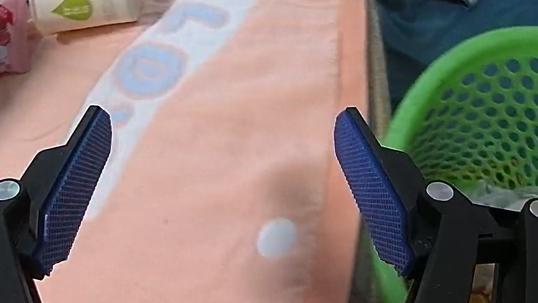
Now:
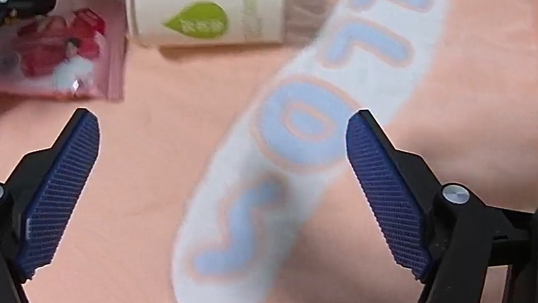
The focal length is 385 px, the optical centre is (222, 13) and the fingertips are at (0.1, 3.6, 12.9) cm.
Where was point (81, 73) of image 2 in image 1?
[2, 57]
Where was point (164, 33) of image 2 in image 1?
[52, 19]
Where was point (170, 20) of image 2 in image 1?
[55, 8]
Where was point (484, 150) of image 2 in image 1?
[275, 72]
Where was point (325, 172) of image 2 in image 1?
[159, 97]
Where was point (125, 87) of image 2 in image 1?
[30, 62]
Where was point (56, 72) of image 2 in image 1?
out of view
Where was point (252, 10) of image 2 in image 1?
out of view
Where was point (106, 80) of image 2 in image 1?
[17, 59]
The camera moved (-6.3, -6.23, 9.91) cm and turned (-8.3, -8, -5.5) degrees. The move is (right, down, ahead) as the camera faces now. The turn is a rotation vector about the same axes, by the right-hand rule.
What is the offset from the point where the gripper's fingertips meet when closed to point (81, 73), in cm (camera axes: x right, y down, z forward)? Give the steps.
In image 1: (2, 57)
Lens distortion: noticeable, but triangulation still works here
Without the rotation = (2, 57) rotated by (8.3, 8, 5.5) degrees = (68, -17)
Shift in y = -17 − 73 = -90 px
Pixels from centre = -17 − 13 = -30 px
Depth = (focal length × move down − pixels from centre × move ahead) / shift = (385 × (-6.23) − (-30) × 9.91) / (-90) = (-2398.55 − (-297.3)) / (-90) = -2101.25 / (-90) = 23.3 cm
Right of the camera ≈ -9.0 cm
Down from the camera ≈ 3.9 cm
Offset = (right, down, depth) − fingertips = (-9.0, 3.9, 23.3) − (0.1, 3.6, 12.9) = (-9.1, 0.3, 10.4) cm
Between the fingers? no
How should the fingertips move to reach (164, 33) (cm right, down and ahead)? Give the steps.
In image 1: (52, 19)
Lens distortion: noticeable, but triangulation still works here
Without the rotation = (52, 19) rotated by (8.3, 8, 5.5) degrees = (114, -49)
Shift in y = -49 − 33 = -82 px
Pixels from centre = -49 − 13 = -62 px
Depth = (focal length × move down − pixels from centre × move ahead) / shift = (385 × (-6.23) − (-62) × 9.91) / (-82) = (-2398.55 − (-614.42)) / (-82) = -1784.13 / (-82) = 21.8 cm
Right of the camera = (x − centre x) × depth / focal length = (164 − 222) × 21.8 / 385 = -3.3 cm
Down from the camera = (y − centre y) × depth / focal length = (33 − 13) × 21.8 / 385 = 1.1 cm
Offset = (right, down, depth) − fingertips = (-3.3, 1.1, 21.8) − (0.1, 3.6, 12.9) = (-3.4, -2.5, 8.9) cm
Between the fingers? no
